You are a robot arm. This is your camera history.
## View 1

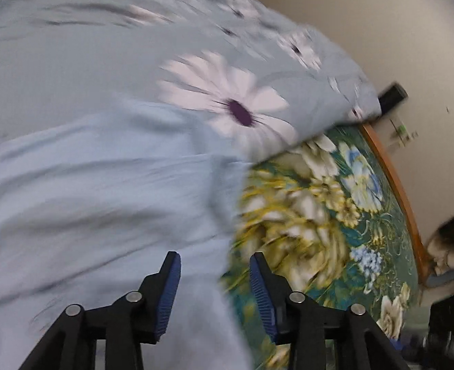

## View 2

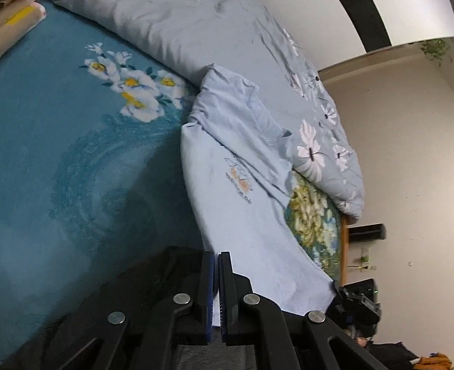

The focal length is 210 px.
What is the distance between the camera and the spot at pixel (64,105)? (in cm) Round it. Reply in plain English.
The spot at pixel (64,105) lies at roughly 21 cm from the camera.

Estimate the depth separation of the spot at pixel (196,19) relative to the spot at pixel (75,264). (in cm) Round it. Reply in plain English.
The additional distance from the camera to the spot at pixel (196,19), beyond the spot at pixel (75,264), is 21 cm.

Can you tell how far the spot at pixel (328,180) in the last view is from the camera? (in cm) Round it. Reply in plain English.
The spot at pixel (328,180) in the last view appears at a camera distance of 74 cm.

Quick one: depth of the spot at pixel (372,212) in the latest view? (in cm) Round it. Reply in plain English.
Looking through the camera, the spot at pixel (372,212) in the latest view is about 183 cm away.

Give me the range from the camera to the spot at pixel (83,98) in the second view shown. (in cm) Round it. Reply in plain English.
Measured from the camera, the spot at pixel (83,98) in the second view shown is 23 cm away.

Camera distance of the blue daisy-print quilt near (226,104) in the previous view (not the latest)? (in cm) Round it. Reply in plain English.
Along the camera's viewing axis, the blue daisy-print quilt near (226,104) in the previous view (not the latest) is 27 cm out.

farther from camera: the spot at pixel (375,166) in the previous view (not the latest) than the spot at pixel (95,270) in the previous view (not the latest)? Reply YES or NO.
YES

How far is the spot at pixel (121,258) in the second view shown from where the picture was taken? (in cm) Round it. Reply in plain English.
As far as I can tell, the spot at pixel (121,258) in the second view shown is 23 cm from the camera.

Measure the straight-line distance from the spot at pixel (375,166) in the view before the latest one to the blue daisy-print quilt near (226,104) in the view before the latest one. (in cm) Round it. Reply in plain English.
The segment joining the spot at pixel (375,166) in the view before the latest one and the blue daisy-print quilt near (226,104) in the view before the latest one has a length of 54 cm.

